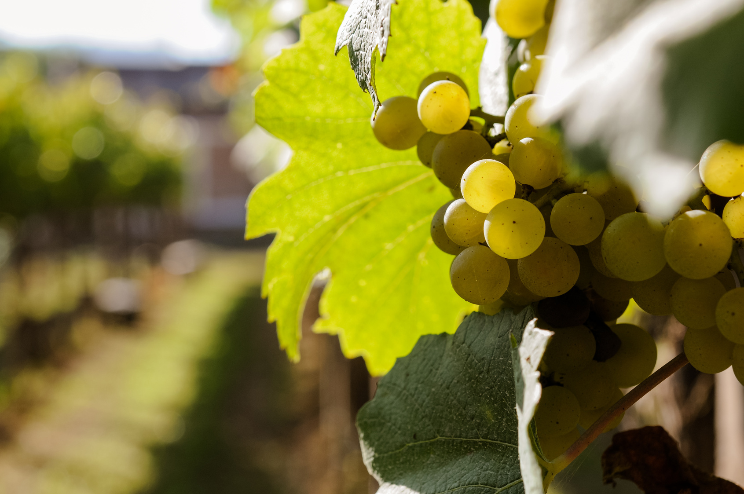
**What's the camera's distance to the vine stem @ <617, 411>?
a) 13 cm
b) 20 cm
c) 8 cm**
b)

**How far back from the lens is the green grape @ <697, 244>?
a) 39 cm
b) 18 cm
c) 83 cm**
b)

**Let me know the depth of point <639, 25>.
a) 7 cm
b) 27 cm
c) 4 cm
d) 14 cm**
d)

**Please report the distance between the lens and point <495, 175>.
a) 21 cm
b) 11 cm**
a)

